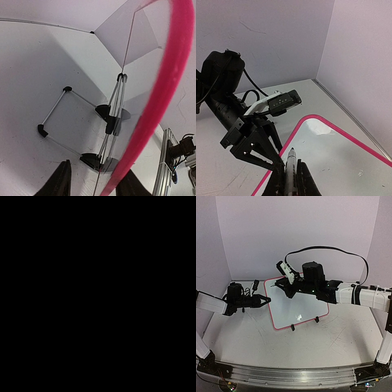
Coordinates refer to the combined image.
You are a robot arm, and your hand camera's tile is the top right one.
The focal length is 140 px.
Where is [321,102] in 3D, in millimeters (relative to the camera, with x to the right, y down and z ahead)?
(122, 21, 625)

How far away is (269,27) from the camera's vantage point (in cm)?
50.0

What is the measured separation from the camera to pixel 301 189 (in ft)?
0.205

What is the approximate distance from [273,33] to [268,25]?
0.136 feet

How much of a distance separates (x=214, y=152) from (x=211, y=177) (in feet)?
0.280

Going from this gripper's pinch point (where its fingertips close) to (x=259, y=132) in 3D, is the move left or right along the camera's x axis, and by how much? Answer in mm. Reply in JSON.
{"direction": "left", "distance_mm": 55}

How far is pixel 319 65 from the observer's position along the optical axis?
30.09 inches

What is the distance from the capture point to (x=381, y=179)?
141 mm

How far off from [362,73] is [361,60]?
0.172 ft

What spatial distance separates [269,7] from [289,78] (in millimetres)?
369

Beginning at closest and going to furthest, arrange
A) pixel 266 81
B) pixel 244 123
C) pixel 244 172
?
pixel 244 123 < pixel 244 172 < pixel 266 81

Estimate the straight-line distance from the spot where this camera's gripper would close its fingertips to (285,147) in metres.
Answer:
0.132

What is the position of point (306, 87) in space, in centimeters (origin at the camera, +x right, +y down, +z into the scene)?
(6.0, -5.4, 70.3)

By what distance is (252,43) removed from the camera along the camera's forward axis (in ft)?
1.666

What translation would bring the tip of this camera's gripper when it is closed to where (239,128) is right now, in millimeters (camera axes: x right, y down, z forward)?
(-82, -5, 105)

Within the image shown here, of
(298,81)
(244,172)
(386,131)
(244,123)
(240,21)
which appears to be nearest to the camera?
(244,123)

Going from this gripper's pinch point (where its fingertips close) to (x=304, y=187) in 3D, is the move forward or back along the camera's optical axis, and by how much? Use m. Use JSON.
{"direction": "back", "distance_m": 0.031}

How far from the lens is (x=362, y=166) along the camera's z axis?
0.152m

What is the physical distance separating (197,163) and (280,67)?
0.521 meters

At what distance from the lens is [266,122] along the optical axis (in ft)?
0.829

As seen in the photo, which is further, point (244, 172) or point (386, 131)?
point (386, 131)

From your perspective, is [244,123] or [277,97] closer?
[244,123]

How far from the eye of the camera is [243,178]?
32.4 cm

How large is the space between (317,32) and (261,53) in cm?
28.9

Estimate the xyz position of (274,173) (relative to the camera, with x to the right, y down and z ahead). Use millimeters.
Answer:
(-11, 45, 74)

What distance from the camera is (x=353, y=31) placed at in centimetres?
51.3

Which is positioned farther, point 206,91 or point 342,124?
point 342,124
